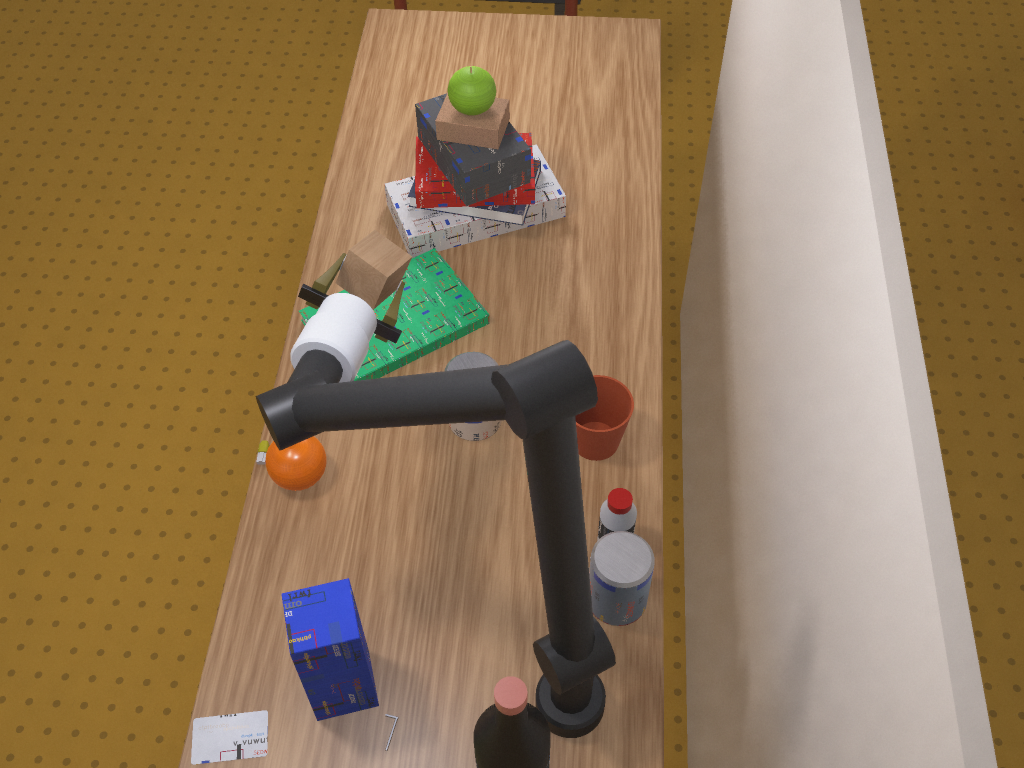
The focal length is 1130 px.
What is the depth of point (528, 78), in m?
2.005
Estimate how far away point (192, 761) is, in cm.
128.6
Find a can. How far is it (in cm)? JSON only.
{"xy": [620, 577], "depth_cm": 129.7}
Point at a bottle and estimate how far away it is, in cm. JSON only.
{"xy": [617, 513], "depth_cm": 136.8}
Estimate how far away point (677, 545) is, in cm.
240.0
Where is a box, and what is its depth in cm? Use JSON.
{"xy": [473, 126], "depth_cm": 162.0}
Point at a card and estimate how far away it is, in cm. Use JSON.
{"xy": [229, 737], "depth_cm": 130.2}
